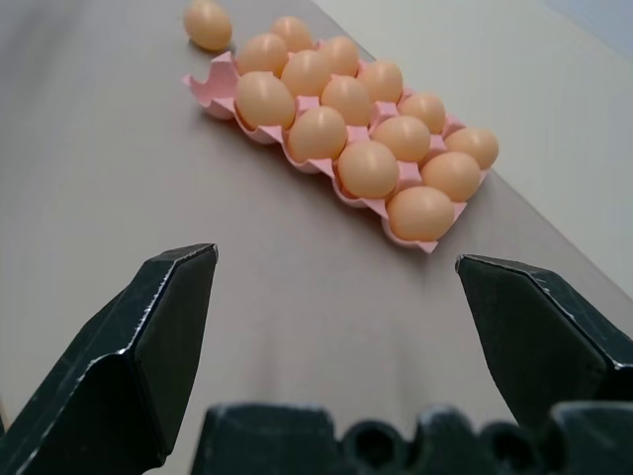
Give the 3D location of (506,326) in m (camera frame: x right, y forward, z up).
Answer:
(0.041, 0.081, -0.019)

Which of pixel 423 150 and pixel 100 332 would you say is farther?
pixel 423 150

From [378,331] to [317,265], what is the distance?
0.182 feet

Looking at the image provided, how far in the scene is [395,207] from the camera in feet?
0.855

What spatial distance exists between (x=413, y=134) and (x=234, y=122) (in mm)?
143

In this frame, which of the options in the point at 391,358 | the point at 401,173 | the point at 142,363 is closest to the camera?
the point at 142,363

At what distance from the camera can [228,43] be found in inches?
14.45

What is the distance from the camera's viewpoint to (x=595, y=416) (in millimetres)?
50

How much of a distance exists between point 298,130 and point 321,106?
0.084 feet

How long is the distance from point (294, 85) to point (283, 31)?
0.072 metres

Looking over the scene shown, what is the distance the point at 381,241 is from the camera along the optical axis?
0.279m

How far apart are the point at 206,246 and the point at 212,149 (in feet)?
0.717

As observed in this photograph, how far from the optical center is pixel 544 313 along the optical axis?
6.8 cm

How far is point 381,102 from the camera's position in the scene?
316mm

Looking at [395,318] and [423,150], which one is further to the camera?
[423,150]

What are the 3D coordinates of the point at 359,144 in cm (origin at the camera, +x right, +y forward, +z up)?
(3.3, 26.8, 6.3)

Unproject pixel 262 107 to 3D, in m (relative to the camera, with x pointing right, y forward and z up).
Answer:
(-0.034, 0.274, 0.091)

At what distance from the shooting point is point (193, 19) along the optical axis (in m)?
0.348

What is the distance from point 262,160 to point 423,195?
0.406 feet

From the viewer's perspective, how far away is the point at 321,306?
9.25 inches

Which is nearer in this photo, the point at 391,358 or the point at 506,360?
the point at 506,360

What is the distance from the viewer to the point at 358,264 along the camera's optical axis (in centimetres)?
26.1

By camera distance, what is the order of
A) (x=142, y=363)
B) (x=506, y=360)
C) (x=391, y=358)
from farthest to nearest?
1. (x=391, y=358)
2. (x=506, y=360)
3. (x=142, y=363)
